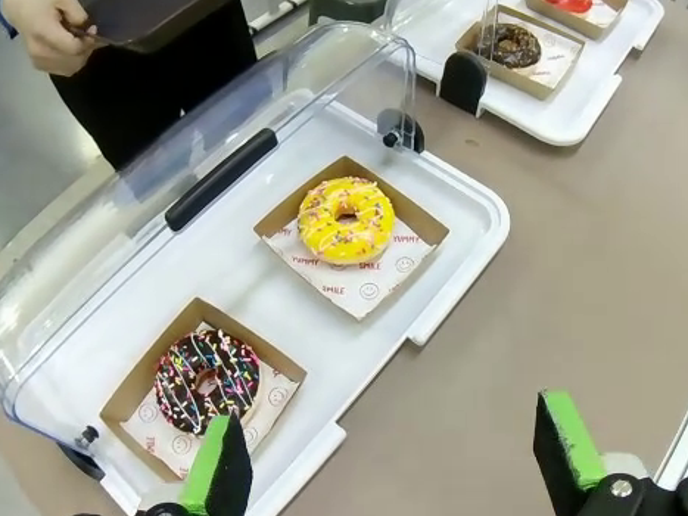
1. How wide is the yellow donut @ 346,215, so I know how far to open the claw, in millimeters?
Roughly 91 mm.
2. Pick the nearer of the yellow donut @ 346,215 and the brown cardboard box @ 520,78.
The closer one is the yellow donut.
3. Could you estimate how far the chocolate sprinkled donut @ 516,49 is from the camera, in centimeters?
Maybe 63.4 cm.
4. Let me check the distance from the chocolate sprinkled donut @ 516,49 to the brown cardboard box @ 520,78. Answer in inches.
roughly 1.7 in
